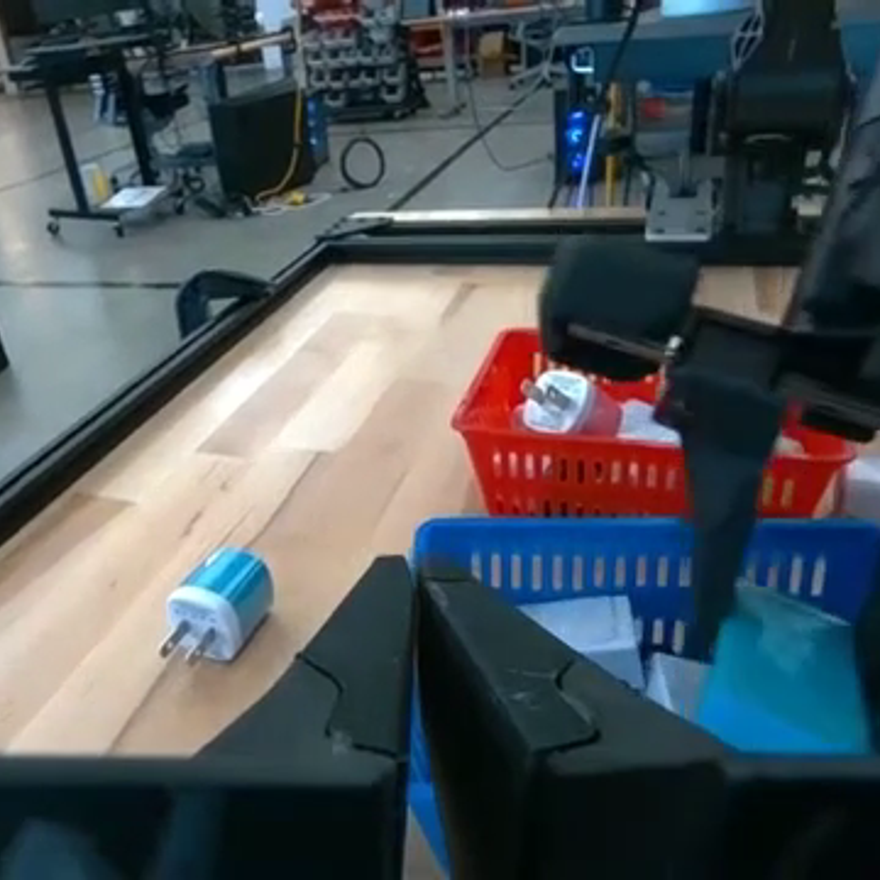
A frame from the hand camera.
Compute the norm of the vector from the blue basket @ (546,561) to the small blue-and-white plug @ (216,609). Give it in cm. Answer in a sentence.
=> Taking depth into account, the blue basket @ (546,561) and the small blue-and-white plug @ (216,609) are 12 cm apart.
I need the width of the small blue-and-white plug. Give it in cm. Answer in a sentence.
=> The estimated width of the small blue-and-white plug is 3 cm.
How far does the small blue-and-white plug extend at its longest in cm? Answer in a sentence.
=> The physical length of the small blue-and-white plug comes to roughly 5 cm.
